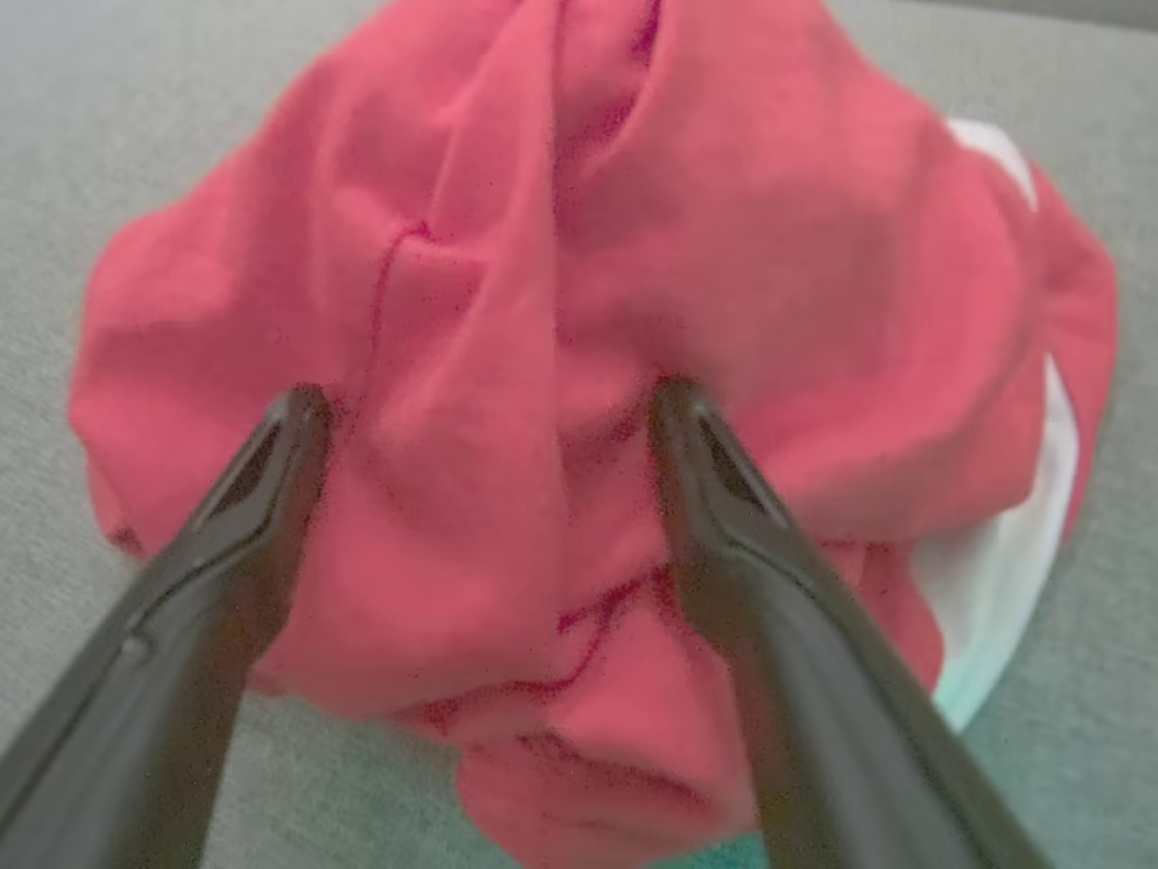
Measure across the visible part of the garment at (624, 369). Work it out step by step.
Actual size ≈ 11.5 cm
Endpoints: (354, 717), (864, 61)
Size in pixels = sqrt((864 - 354)^2 + (717 - 61)^2) = 831 px
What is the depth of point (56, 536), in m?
0.18
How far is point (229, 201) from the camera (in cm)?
11.2
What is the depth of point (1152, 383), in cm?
16.4
